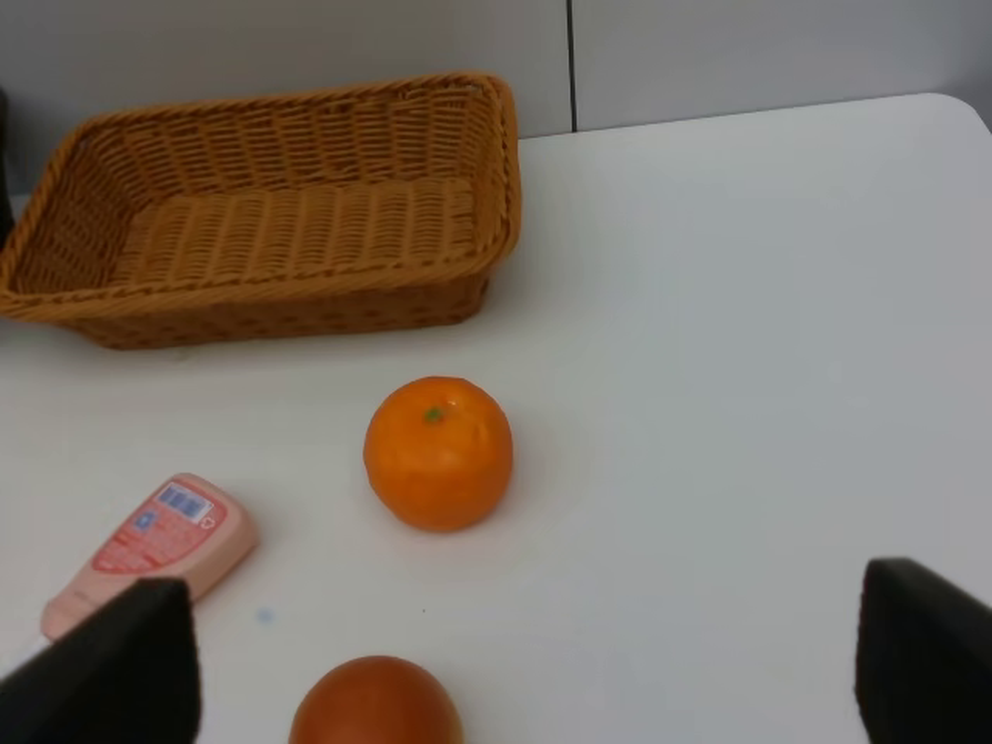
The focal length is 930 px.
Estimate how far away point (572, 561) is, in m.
0.433
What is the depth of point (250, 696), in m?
0.406
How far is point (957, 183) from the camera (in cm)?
58.9
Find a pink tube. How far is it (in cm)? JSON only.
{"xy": [146, 551], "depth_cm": 42.3}
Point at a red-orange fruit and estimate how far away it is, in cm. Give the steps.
Position in the image: (378, 709)
Edge pixels: (303, 699), (451, 699)
Apparent span = 451 - 303 = 148 px
Actual span ~ 5.5 cm
Depth = focal length * actual span / apparent span = 930 * 5.5 / 148 = 34.6 cm
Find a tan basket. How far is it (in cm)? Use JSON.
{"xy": [273, 304], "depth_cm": 50.9}
